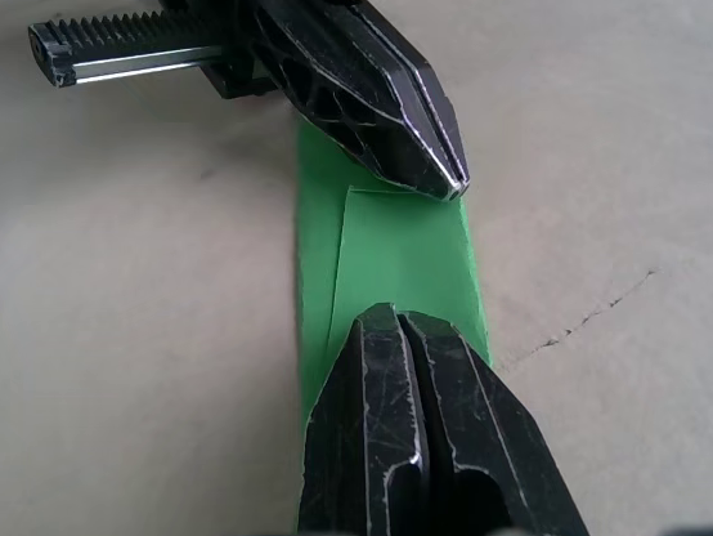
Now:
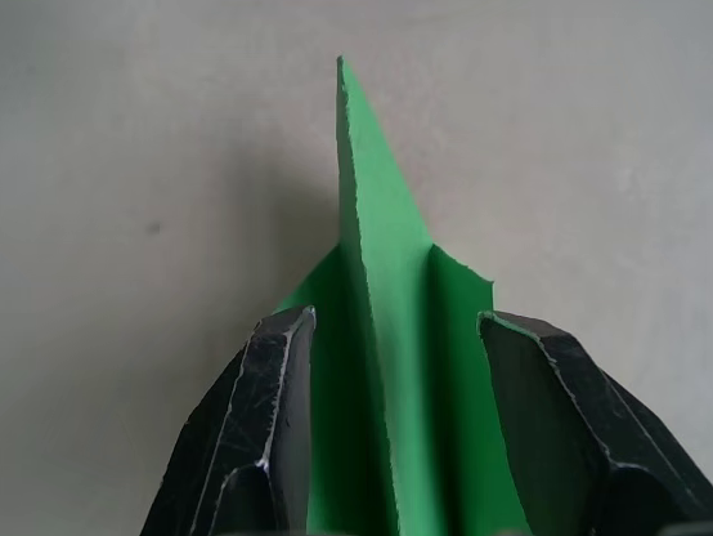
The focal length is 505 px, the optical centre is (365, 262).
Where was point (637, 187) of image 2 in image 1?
out of view
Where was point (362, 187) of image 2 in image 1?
moved
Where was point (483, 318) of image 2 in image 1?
on the gripper
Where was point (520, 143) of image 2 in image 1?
out of view
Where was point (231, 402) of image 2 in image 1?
on the gripper
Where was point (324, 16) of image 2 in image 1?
out of view
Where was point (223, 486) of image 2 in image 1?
on the gripper
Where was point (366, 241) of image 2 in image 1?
moved
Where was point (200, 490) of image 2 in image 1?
on the gripper
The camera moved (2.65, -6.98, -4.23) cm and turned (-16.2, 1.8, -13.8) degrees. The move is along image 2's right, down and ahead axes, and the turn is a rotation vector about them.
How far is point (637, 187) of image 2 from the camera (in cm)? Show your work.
In image 1: out of view, so can't triangulate
Depth by eye: about 14.7 cm
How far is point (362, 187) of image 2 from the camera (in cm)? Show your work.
In image 1: it moved, so can't triangulate
Depth by eye: about 11.4 cm
